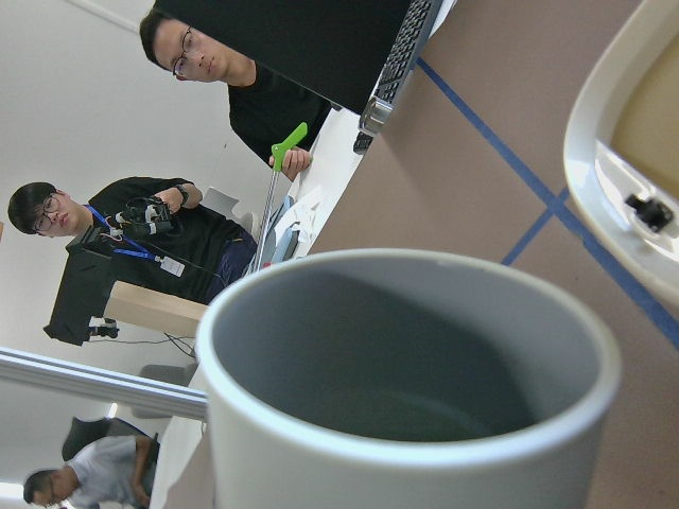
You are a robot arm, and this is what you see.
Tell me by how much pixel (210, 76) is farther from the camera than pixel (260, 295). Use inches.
52.8 inches
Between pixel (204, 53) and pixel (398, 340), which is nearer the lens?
pixel (398, 340)
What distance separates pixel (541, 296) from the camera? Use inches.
5.3 inches
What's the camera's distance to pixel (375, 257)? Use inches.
5.5 inches
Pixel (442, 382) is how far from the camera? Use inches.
5.6 inches
